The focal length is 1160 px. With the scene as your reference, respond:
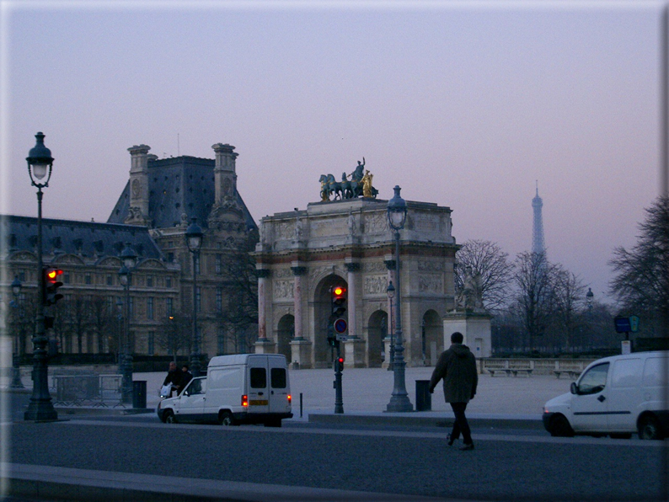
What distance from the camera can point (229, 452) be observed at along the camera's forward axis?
19.3m

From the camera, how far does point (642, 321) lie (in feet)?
242

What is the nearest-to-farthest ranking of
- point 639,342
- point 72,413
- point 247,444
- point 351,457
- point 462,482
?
point 462,482 < point 351,457 < point 247,444 < point 72,413 < point 639,342

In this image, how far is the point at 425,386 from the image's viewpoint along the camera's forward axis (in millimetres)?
32969

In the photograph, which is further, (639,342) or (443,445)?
(639,342)

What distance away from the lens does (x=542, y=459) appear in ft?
53.9

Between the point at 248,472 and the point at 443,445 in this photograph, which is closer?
the point at 248,472

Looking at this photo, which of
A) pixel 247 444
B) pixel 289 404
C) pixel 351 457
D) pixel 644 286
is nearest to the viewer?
pixel 351 457

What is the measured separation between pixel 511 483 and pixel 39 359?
699 inches

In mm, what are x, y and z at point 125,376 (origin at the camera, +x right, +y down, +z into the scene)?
(-7485, 4473, 41375)

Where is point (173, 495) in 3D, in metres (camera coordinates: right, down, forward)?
(-1.90, 2.90, 13.70)

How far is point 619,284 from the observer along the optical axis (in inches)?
2734

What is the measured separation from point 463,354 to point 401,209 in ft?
51.9

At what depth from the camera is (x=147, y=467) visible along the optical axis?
17016 millimetres

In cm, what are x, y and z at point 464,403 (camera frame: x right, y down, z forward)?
(205, 241, 1820)

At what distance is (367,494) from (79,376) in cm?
2991

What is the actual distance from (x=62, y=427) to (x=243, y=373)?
15.4 ft

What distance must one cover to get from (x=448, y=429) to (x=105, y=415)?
14952mm

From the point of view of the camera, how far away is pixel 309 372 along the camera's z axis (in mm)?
78875

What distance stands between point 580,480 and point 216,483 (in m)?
4.56

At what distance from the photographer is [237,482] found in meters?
15.0

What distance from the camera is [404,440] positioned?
20328 mm

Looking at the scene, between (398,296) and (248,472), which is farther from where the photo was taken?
(398,296)
